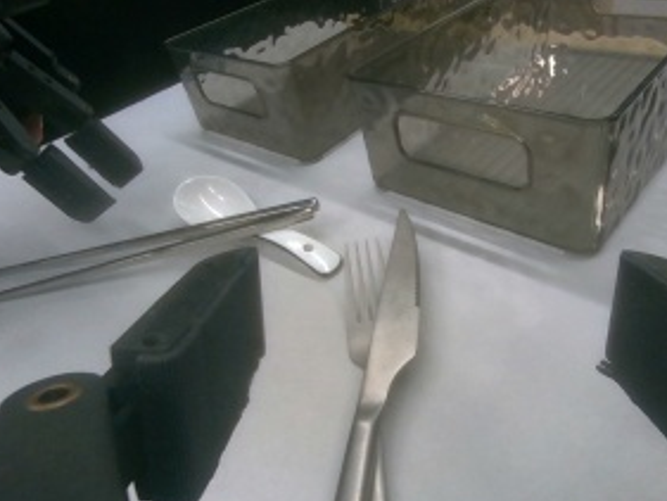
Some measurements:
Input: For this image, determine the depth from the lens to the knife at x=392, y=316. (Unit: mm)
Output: The depth is 228 mm.
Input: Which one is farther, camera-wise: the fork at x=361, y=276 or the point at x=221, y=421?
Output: The fork at x=361, y=276 is the more distant one.
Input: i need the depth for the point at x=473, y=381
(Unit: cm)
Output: Around 21.2 cm.
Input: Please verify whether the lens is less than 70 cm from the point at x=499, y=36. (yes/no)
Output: Yes.
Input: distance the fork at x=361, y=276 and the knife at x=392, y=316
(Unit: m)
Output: Just about 0.053 m.
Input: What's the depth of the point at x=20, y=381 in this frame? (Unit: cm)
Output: I'd estimate 27.7 cm.
